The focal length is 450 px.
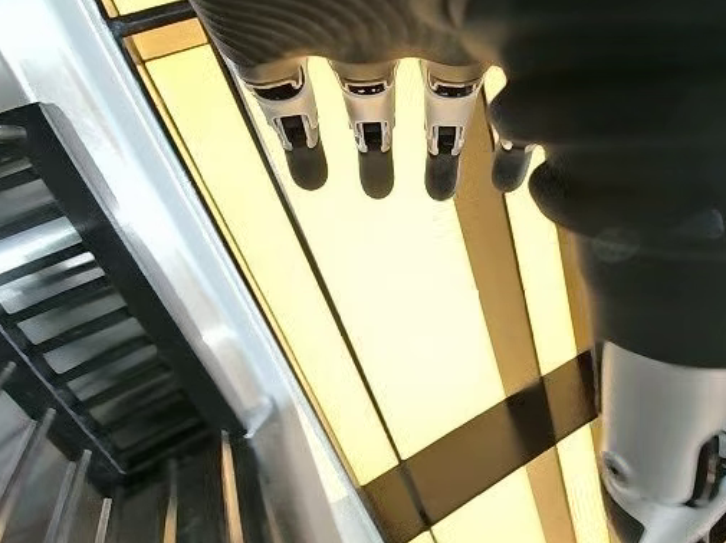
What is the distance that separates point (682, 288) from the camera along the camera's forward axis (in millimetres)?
59

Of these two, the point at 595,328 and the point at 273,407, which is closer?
the point at 595,328

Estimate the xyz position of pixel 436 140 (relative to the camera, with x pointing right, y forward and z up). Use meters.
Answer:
(0.026, 0.160, 0.046)

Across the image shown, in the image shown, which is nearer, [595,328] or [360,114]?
[595,328]

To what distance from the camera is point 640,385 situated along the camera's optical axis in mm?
71

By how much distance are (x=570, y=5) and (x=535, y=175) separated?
0.083ft

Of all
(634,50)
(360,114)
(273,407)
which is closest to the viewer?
(634,50)

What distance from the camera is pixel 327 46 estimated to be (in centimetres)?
8.8

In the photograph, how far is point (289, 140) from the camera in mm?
150

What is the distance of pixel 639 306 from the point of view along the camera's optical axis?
65 millimetres

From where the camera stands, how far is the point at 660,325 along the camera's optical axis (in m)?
0.06

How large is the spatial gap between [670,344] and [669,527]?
4.4cm

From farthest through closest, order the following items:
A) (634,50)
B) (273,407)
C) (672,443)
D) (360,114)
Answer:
1. (273,407)
2. (360,114)
3. (672,443)
4. (634,50)

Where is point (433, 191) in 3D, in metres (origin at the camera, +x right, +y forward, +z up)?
(0.029, 0.187, 0.033)

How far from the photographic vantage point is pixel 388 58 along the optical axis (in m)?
0.09

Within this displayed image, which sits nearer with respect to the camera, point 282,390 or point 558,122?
point 558,122

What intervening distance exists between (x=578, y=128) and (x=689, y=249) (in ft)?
0.07

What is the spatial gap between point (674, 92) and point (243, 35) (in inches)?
2.87

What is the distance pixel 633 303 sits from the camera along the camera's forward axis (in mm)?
65

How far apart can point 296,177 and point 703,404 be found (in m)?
0.14

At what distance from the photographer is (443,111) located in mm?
144

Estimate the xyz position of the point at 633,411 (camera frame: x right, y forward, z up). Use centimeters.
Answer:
(4.7, 7.4, -2.4)

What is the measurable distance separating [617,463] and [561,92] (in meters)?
0.07
